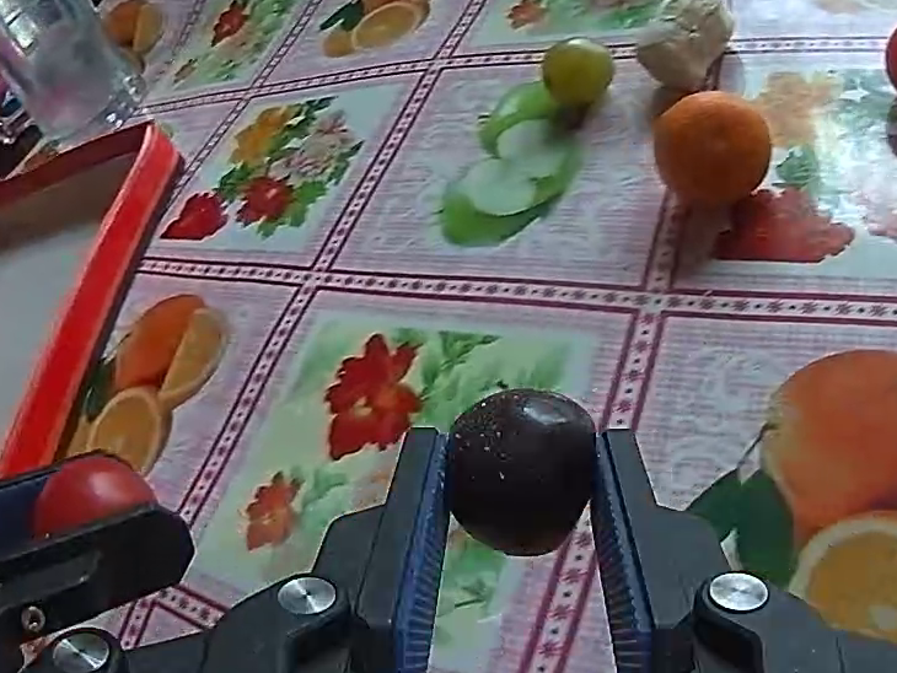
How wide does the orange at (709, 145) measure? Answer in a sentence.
I'd estimate 1.4 inches.
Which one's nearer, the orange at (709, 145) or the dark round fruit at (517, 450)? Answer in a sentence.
I'd say the dark round fruit.
